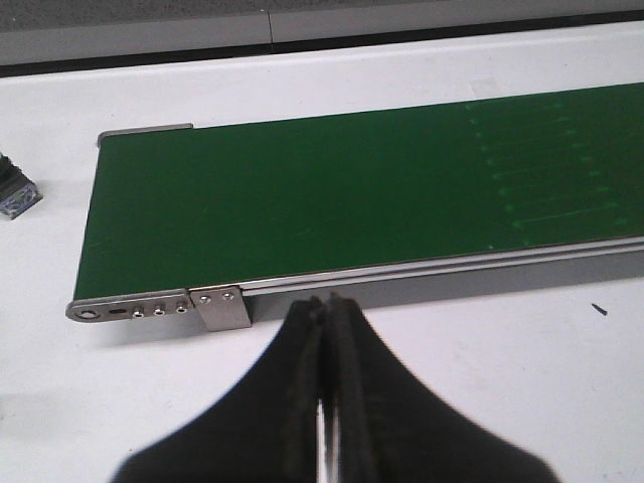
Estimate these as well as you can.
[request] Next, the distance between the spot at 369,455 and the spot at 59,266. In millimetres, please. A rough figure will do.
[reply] About 426mm.
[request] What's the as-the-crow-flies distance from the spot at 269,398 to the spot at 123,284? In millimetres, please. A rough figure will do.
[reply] About 289mm.
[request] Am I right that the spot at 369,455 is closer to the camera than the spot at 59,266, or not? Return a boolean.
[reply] True
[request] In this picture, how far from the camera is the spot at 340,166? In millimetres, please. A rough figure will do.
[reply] About 388mm.
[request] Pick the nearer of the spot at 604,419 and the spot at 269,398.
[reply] The spot at 269,398.
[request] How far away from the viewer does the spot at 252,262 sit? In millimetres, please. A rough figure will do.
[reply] About 342mm.
